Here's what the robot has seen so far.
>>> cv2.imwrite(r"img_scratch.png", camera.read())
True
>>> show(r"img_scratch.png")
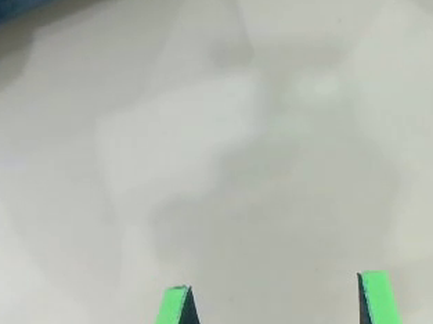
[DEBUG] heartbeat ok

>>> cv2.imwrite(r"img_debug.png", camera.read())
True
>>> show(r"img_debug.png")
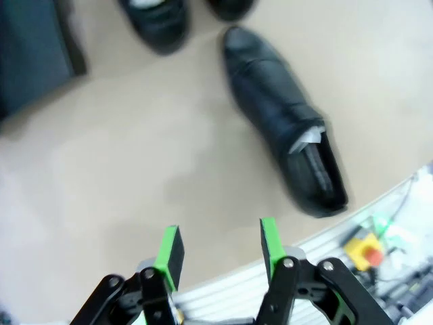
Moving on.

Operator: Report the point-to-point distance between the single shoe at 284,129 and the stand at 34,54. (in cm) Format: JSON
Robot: {"result_cm": 32.1}
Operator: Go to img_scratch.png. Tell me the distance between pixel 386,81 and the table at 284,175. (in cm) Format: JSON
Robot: {"result_cm": 8.6}
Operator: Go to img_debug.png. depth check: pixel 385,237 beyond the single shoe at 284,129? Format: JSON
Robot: {"result": true}
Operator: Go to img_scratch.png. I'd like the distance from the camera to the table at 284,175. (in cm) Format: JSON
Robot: {"result_cm": 30.6}
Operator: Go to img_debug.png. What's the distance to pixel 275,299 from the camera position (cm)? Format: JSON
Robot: {"result_cm": 8.5}
